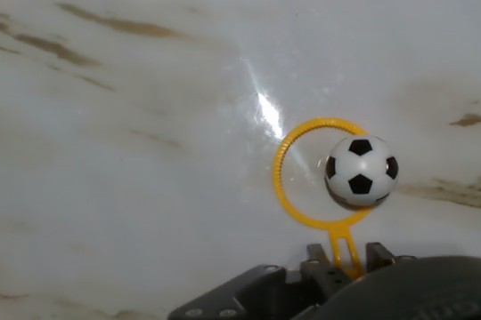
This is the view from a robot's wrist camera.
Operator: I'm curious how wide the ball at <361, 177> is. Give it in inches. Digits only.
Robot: 1.3
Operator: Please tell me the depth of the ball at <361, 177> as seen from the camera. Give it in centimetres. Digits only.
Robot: 18.5
